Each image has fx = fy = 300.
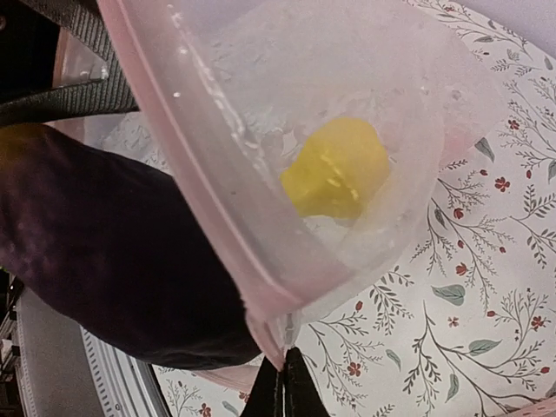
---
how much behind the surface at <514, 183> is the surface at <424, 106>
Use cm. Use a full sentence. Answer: With the surface at <514, 183> set to zero depth, the surface at <424, 106> sits at 7.1 cm.
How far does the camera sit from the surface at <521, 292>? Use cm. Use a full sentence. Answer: The z-distance from the camera to the surface at <521, 292> is 20.2 cm.
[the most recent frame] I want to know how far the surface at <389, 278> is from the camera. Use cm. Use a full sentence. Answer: The distance between the lens and the surface at <389, 278> is 26.4 cm.
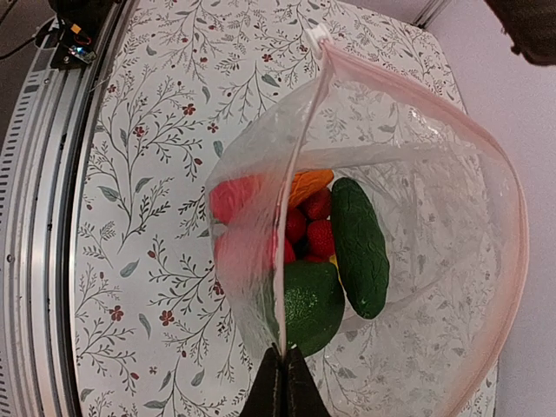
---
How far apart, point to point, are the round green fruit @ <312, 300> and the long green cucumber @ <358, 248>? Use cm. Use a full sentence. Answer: The distance from the round green fruit @ <312, 300> to the long green cucumber @ <358, 248> is 4.6 cm.
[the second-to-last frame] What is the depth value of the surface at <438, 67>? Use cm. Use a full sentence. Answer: The surface at <438, 67> has a depth from the camera of 31.9 cm.
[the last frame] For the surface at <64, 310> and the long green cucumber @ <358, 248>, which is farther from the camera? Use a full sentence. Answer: Of the surface at <64, 310> and the long green cucumber @ <358, 248>, the more remote from the camera is the surface at <64, 310>.
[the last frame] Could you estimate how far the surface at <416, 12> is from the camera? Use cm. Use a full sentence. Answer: Relative to the camera, the surface at <416, 12> sits at a depth of 61.8 cm.
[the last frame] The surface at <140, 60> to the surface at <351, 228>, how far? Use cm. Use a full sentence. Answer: The distance of the surface at <140, 60> from the surface at <351, 228> is about 40.8 cm.
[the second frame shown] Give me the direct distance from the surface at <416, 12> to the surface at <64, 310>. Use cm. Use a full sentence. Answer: The segment joining the surface at <416, 12> and the surface at <64, 310> has a length of 96.8 cm.
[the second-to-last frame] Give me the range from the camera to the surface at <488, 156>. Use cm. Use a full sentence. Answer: In camera coordinates, the surface at <488, 156> has a depth of 25.9 cm.
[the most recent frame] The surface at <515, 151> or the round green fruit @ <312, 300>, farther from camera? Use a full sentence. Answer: Checking the surface at <515, 151> against the round green fruit @ <312, 300>, the farther from the camera turns out to be the surface at <515, 151>.
